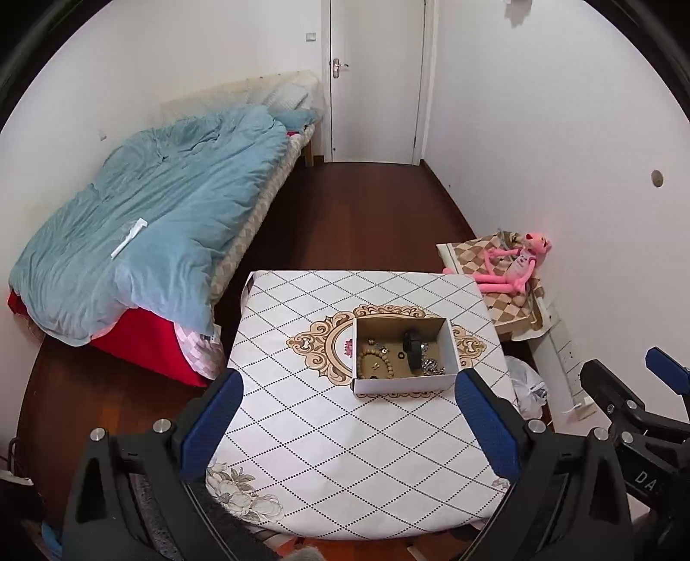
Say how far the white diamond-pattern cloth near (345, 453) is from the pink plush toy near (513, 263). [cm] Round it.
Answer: 92 centimeters
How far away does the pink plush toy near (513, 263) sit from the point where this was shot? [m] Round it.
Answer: 0.90 meters
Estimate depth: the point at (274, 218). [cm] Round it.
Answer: 167 centimeters
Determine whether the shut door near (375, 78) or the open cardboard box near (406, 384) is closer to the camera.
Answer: The open cardboard box
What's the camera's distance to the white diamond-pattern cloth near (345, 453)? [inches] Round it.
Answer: 15 inches
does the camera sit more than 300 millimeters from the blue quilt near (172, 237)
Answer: Yes
